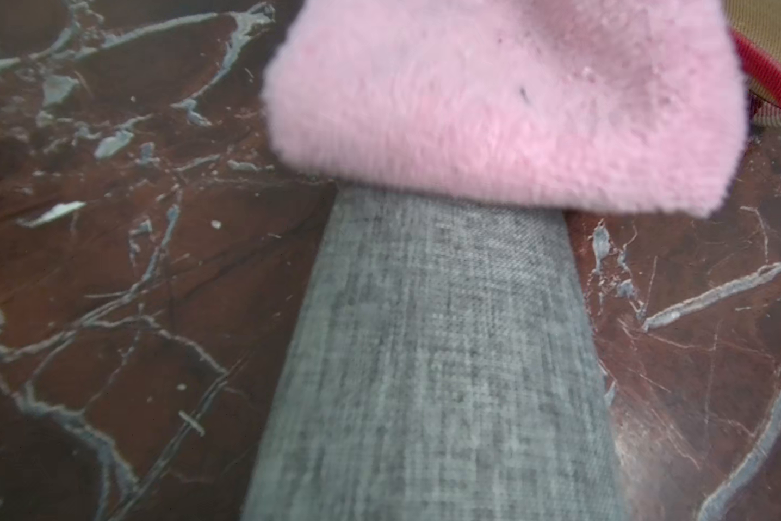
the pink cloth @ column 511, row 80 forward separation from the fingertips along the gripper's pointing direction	3.2 cm
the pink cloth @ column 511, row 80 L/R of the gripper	right
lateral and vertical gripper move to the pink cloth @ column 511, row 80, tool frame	right 1.6 cm, then up 8.9 cm
